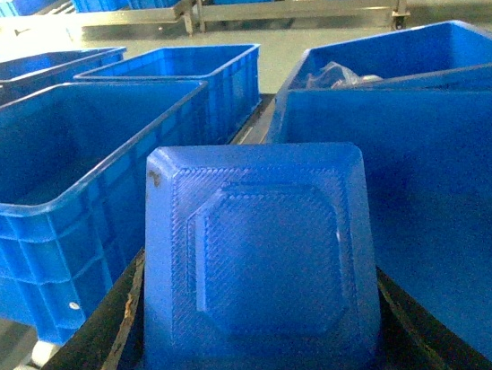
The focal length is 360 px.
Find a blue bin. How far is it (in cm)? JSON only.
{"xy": [61, 214], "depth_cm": 30.0}
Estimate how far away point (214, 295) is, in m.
0.065
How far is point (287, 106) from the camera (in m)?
0.500
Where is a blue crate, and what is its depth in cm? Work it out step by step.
Position in the image: (240, 216)
Endpoints: (147, 260), (374, 260)
Span in the image = 374 - 147 = 227 px
True span ≈ 4.3 cm
Depth = focal length × true span / span in the image = 360 × 4.3 / 227 = 6.8 cm
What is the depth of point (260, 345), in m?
0.064
